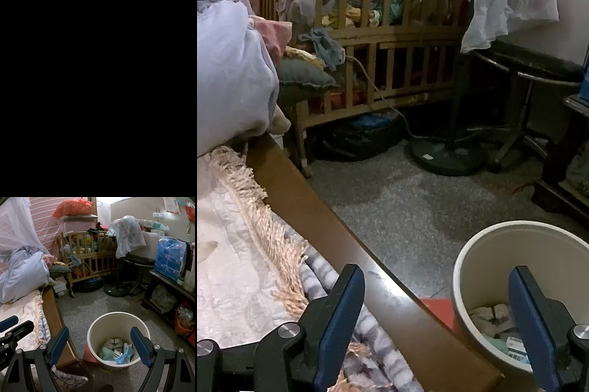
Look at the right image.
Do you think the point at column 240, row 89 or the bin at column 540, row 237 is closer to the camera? The point at column 240, row 89.
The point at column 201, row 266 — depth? 0.286 m.
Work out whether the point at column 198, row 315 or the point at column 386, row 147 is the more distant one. The point at column 386, row 147.
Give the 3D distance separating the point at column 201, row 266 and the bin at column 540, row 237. 0.502 m.
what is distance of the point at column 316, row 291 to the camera 0.253 m.
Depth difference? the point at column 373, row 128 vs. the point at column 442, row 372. 0.997 m.
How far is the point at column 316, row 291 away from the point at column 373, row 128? 1.022 m.
